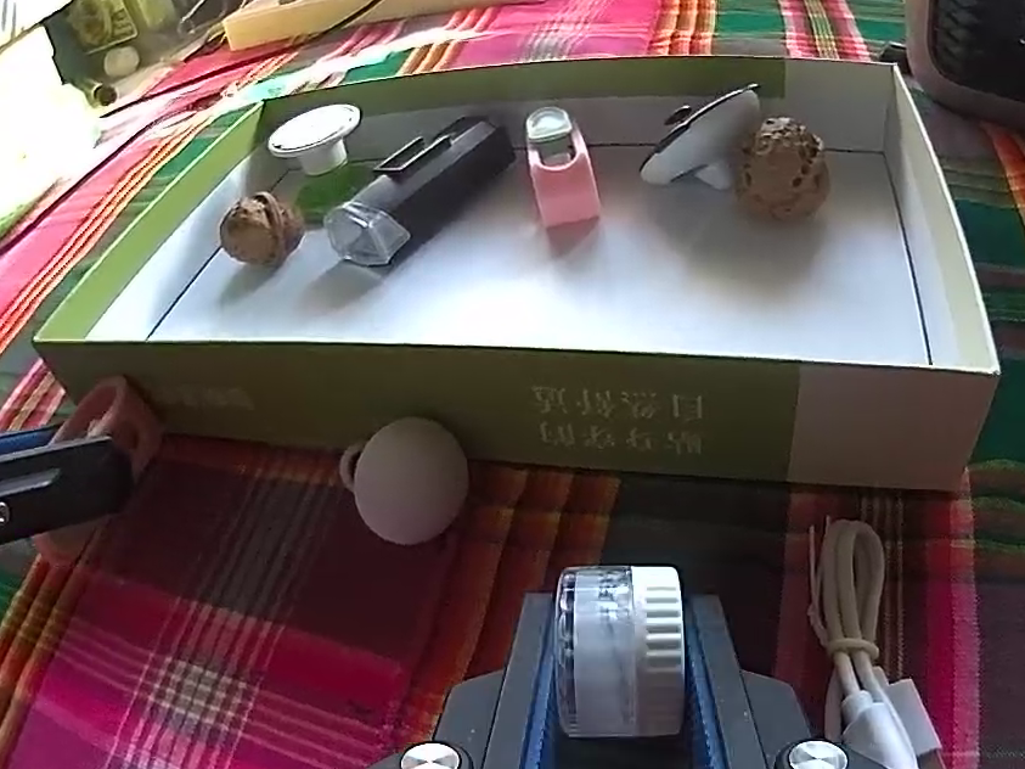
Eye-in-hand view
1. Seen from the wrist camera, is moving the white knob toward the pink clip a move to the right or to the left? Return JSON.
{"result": "left"}
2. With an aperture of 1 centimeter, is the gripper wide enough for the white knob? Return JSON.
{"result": false}
